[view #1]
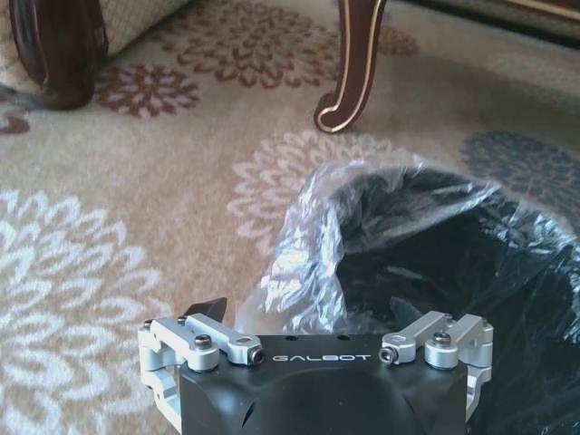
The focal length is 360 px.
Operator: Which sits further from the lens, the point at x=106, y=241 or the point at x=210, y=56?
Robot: The point at x=210, y=56
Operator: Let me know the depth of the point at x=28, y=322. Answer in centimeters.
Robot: 40.6 centimetres
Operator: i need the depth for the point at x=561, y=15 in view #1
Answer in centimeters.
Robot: 54.7 centimetres
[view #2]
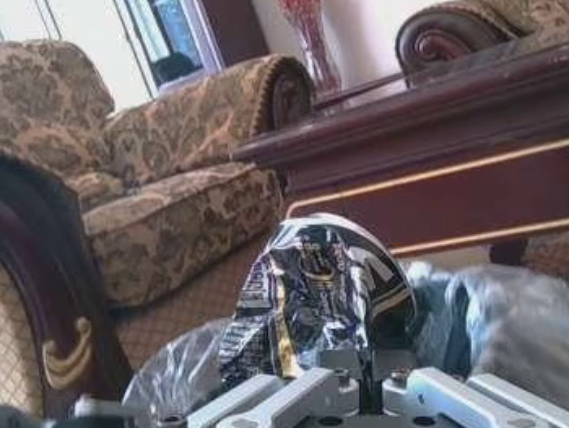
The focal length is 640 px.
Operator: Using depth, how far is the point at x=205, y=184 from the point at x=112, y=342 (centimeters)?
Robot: 37.3 centimetres
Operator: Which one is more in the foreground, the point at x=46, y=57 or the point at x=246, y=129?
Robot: The point at x=246, y=129
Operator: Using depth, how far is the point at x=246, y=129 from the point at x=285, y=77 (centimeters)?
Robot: 22.7 centimetres
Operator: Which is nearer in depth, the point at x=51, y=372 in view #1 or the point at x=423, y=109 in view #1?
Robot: The point at x=51, y=372 in view #1
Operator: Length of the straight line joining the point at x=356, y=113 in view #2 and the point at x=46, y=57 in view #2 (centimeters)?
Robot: 142.1 centimetres
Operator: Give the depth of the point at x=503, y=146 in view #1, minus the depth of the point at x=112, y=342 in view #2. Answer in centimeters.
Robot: -28.1 centimetres
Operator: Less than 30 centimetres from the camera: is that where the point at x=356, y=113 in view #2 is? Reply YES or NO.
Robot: NO
